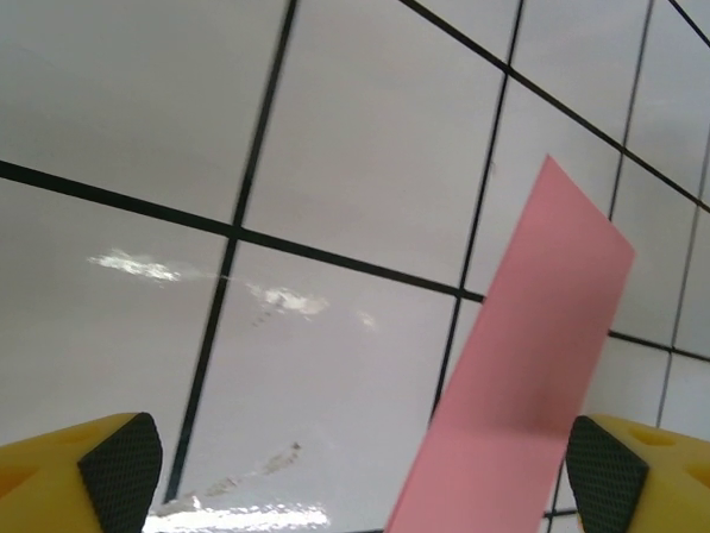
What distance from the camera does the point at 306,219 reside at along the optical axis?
15.8 cm

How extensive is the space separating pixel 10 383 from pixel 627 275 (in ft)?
0.943

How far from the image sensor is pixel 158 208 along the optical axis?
0.435ft

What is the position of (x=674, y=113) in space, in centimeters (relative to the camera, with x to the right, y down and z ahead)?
(19.6, -9.4, 28.5)

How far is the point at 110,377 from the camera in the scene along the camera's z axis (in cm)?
12.9

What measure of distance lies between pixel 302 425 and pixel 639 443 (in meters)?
0.111

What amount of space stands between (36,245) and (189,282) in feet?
0.129

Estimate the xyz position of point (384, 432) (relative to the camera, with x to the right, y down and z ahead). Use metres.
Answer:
(0.012, 0.064, 0.182)

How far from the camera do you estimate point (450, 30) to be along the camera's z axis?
185 mm

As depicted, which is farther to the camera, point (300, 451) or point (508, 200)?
point (508, 200)

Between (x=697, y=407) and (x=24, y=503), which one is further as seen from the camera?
(x=697, y=407)

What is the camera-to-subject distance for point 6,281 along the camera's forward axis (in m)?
0.115

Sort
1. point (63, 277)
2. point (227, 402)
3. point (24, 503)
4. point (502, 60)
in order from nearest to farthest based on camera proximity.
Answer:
point (24, 503) < point (63, 277) < point (227, 402) < point (502, 60)

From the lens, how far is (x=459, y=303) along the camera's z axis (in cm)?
19.8

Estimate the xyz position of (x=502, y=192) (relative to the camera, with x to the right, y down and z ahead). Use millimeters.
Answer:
(65, -33, 207)

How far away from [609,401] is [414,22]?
0.753 feet

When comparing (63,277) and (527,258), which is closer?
(63,277)

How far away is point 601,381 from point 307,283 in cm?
19.4

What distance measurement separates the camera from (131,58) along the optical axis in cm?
12.6

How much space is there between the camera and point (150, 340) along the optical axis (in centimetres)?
13.4

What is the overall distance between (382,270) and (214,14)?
99mm

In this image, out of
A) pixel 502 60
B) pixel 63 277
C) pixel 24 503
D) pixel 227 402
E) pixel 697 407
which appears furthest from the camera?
pixel 697 407

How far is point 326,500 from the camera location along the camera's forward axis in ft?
0.557
